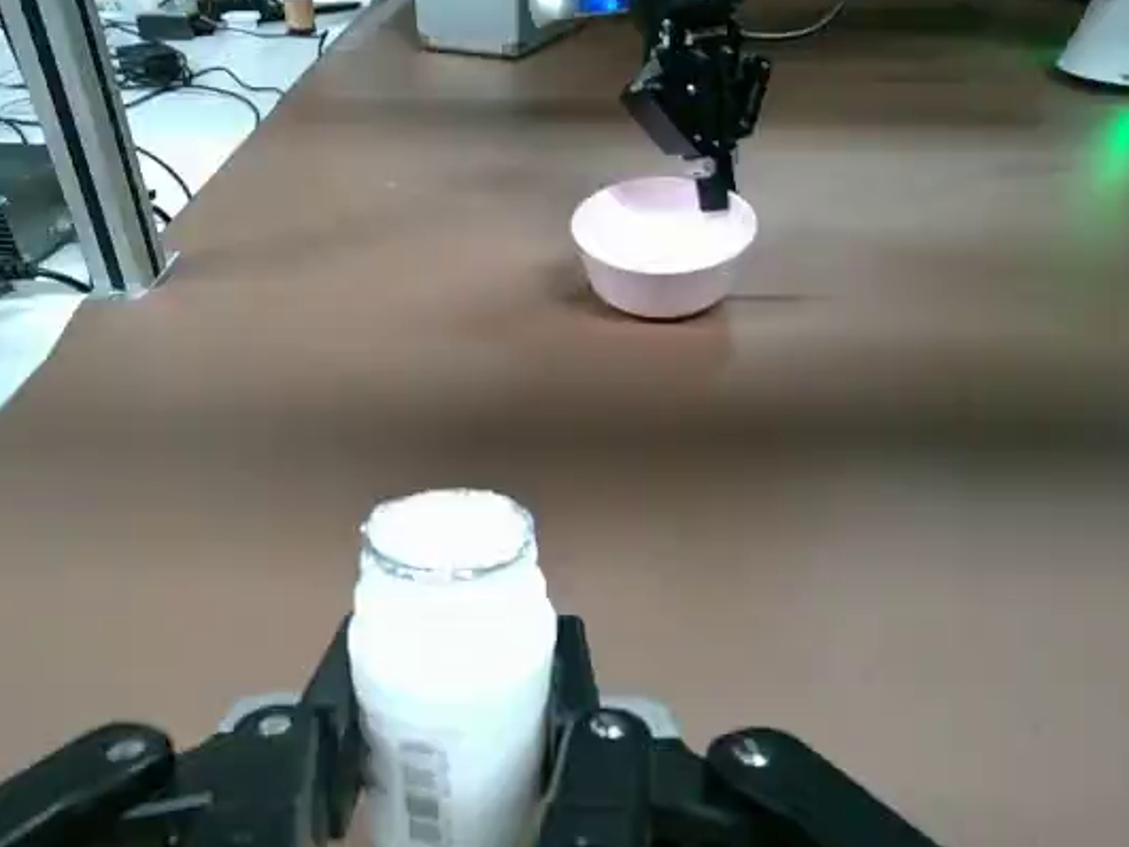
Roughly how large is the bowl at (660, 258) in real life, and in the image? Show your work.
Actual size ≈ 10.8 cm
Opposite edges: (577, 247), (747, 247)
Apparent size = 747 - 577 = 170 px
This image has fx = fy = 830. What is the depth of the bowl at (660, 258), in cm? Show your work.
Distance from the camera = focal length × actual size / apparent size = 830 × 10.8 / 170 = 52.7 cm
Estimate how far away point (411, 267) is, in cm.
61.8
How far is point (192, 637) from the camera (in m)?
0.35
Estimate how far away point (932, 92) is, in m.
0.95
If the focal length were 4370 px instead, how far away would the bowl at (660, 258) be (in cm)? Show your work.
Distance from the camera = focal length × actual size / apparent size = 4370 × 10.8 / 170 = 277.6 cm
